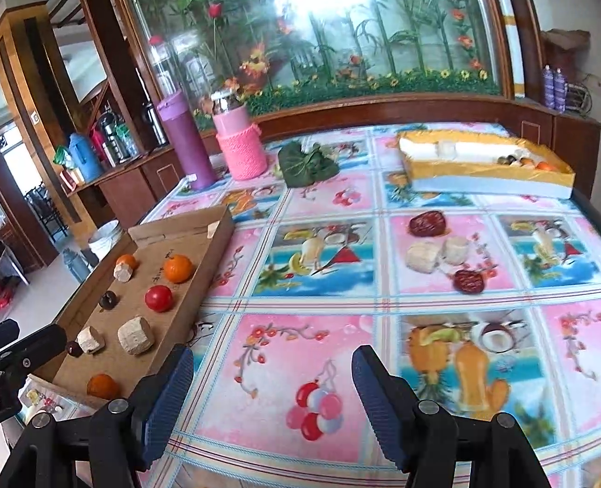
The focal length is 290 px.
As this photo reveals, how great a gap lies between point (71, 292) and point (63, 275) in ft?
1.833

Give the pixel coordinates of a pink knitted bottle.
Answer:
[241,147]

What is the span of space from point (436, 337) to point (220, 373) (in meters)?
0.180

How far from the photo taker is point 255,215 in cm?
42.5

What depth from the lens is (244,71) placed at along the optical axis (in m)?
1.214

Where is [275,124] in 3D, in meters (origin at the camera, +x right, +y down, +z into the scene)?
(-0.110, -0.586, 1.316)

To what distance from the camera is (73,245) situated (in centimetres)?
279.3

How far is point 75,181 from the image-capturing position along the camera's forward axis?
1.543 m

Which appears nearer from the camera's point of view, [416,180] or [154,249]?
[416,180]

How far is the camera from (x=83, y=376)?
22.6cm

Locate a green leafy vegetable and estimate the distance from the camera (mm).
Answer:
(306, 161), 480 mm

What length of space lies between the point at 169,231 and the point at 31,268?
3995mm

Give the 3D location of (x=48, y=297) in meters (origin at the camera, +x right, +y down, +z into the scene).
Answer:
(-2.397, 0.453, 1.921)

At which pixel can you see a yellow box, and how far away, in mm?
(486,180), 334 mm

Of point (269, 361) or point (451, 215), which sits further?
point (451, 215)

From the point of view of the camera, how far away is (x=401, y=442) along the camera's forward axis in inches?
2.32

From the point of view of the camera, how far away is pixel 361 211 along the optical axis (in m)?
0.369

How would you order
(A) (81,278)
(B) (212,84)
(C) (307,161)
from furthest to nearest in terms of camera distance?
(A) (81,278) > (B) (212,84) > (C) (307,161)

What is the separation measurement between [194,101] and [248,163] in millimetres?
1147

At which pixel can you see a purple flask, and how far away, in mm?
[187,142], 538 mm

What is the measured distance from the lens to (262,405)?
18.6 centimetres
